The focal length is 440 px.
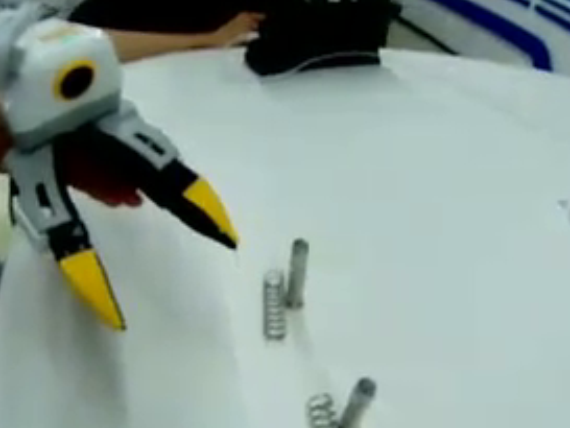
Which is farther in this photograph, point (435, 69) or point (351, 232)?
point (435, 69)

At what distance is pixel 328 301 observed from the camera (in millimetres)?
318

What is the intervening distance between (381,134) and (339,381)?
339mm

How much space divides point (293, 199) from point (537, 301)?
241 mm

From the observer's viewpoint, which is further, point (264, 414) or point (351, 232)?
point (351, 232)

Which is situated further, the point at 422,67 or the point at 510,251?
the point at 422,67

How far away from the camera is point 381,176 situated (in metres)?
0.45

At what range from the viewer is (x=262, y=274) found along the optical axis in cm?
33.6

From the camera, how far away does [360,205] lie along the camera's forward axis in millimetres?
410

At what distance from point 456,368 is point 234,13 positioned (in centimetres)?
73.8

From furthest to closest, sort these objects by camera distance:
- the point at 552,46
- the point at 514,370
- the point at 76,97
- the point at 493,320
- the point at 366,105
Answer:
the point at 552,46, the point at 366,105, the point at 493,320, the point at 514,370, the point at 76,97

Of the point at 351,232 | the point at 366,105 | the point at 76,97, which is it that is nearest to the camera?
the point at 76,97

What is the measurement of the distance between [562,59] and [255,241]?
8.652ft

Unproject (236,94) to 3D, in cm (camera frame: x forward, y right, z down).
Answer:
(58.3, -6.6, -16.3)

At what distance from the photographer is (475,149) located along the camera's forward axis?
0.53 metres

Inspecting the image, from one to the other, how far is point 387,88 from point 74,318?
1.764 feet

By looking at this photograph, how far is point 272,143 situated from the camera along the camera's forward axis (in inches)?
19.16

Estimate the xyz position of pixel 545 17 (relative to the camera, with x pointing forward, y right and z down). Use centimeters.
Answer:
(220.7, 156.9, -130.4)

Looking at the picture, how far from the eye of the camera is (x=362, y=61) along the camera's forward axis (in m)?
0.71

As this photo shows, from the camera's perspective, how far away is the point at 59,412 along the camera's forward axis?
23.4 cm

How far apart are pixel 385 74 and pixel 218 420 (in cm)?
61.1

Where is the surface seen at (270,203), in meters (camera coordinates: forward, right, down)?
(0.404, -0.013, -0.010)

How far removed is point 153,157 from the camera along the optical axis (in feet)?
0.89
